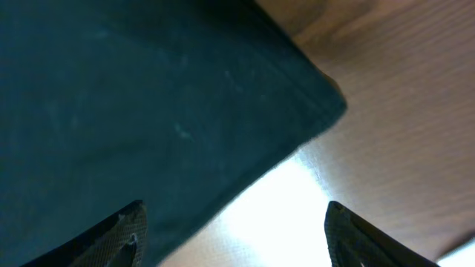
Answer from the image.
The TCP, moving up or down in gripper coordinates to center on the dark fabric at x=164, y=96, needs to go 0.022 meters up.
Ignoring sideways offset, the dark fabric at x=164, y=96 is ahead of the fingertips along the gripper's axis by 0.099 meters.
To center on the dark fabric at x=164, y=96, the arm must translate left.
